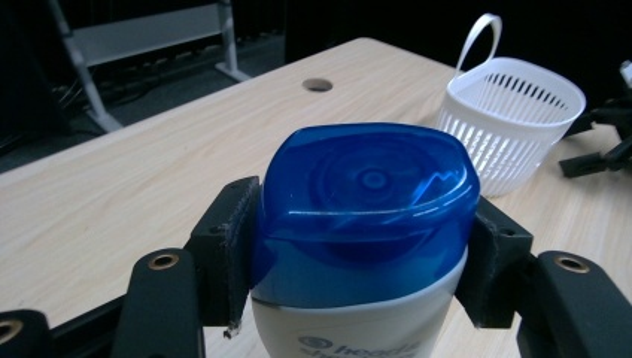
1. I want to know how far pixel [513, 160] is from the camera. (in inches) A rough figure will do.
13 in
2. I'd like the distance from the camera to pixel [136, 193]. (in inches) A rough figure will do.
13 in
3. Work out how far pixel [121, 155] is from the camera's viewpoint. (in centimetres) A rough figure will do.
36 cm
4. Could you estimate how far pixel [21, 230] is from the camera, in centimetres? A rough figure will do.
28 cm
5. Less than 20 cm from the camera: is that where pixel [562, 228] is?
No
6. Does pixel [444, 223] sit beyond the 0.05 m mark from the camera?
Yes
